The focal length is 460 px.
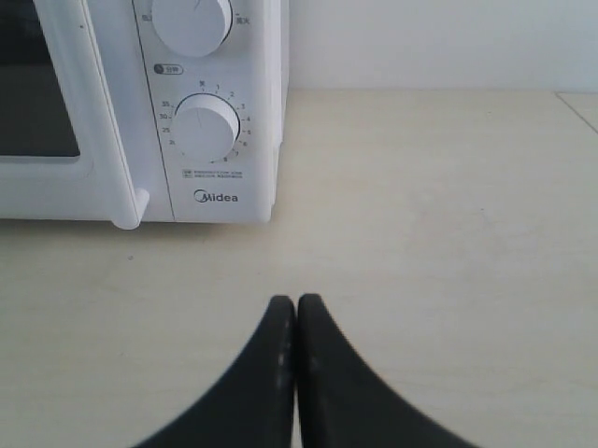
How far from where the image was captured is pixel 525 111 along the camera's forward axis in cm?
60.4

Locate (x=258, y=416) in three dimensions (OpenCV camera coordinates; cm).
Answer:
(-0.6, 3.0, 6.6)

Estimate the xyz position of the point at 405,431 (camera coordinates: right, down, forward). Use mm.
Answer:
(14, 30, 62)

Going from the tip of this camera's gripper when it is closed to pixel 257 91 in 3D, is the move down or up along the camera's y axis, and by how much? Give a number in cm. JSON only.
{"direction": "up", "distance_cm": 10.9}

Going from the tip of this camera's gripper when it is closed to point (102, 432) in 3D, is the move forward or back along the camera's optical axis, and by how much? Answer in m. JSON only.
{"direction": "forward", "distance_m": 0.145}

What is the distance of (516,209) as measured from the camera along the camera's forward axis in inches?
17.11

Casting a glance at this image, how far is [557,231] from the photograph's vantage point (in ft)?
1.345

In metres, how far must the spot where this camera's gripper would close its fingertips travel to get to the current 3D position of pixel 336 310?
0.223

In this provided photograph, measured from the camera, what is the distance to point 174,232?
1.330 feet

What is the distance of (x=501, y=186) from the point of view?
46.6 centimetres

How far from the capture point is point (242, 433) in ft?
0.202

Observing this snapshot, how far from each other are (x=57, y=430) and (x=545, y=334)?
316 millimetres

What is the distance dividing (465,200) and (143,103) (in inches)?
11.99

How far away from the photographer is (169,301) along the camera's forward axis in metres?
0.343

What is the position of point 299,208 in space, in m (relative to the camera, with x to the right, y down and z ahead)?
(0.002, 0.003, 0.435)

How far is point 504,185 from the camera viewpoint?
1.532ft

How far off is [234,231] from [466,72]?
16.65 inches

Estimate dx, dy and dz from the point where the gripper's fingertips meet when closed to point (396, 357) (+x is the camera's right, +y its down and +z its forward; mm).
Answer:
(66, 69, 185)

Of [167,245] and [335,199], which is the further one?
[335,199]

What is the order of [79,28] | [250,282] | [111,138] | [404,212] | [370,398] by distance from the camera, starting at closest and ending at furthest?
[370,398] → [79,28] → [111,138] → [250,282] → [404,212]

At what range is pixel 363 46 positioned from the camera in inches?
24.40

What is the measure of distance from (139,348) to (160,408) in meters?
0.048

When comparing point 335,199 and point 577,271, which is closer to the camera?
point 577,271

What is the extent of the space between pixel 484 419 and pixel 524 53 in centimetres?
51.5

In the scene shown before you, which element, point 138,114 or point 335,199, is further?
point 335,199

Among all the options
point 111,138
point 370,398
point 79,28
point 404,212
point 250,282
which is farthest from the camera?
point 404,212

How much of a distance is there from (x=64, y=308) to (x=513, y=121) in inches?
21.03
